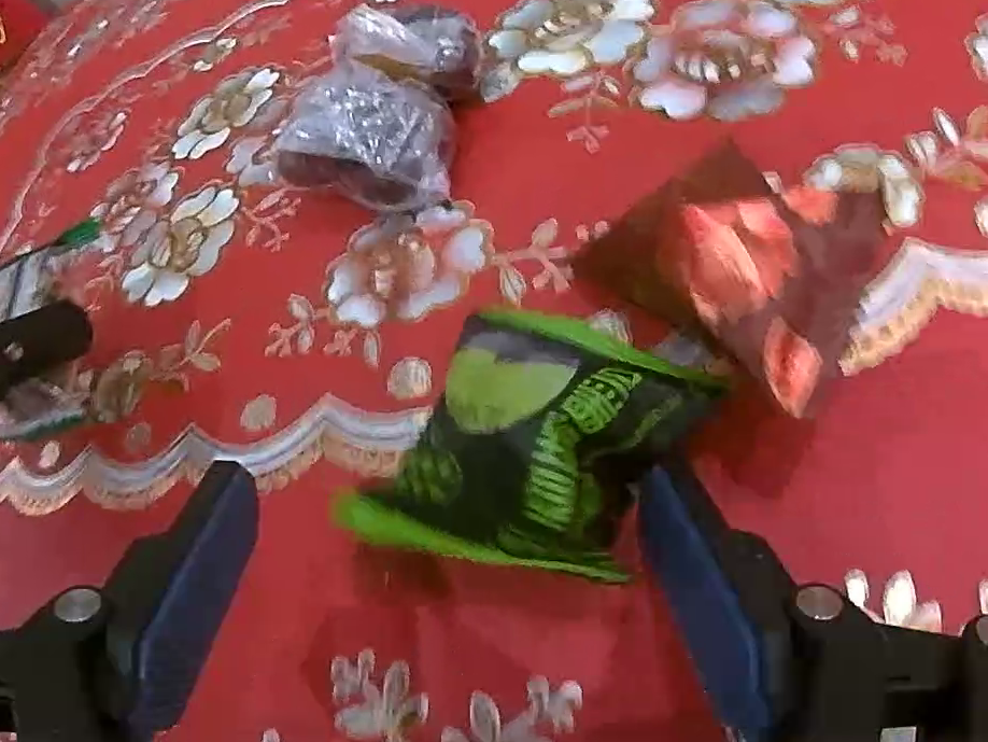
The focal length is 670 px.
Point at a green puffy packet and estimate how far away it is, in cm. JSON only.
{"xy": [531, 452], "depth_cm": 11.1}
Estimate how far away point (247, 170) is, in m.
0.25
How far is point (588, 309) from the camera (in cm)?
15.4
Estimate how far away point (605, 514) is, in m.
0.11
